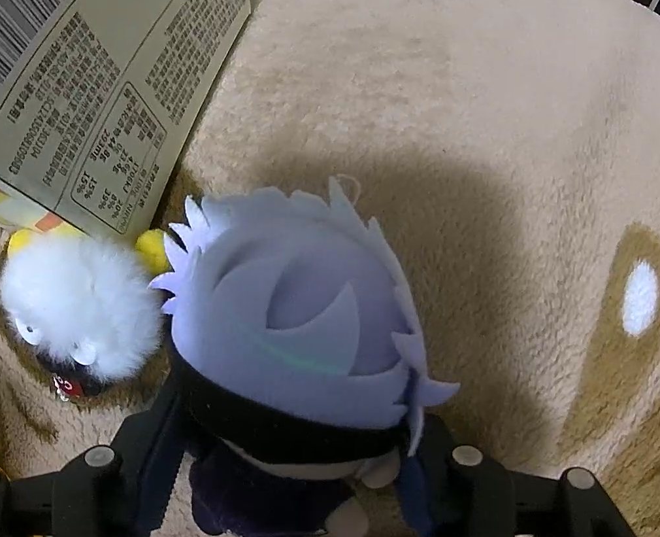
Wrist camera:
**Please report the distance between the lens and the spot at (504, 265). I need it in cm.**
Roughly 13.3 cm.

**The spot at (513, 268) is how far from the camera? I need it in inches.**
5.2 in, roughly.

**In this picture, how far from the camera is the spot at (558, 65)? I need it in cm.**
15.7 cm or so.

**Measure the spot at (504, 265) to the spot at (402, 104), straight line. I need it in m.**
Close to 0.074 m.

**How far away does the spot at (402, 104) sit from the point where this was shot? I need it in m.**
Roughly 0.152 m.

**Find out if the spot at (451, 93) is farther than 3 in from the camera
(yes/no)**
yes

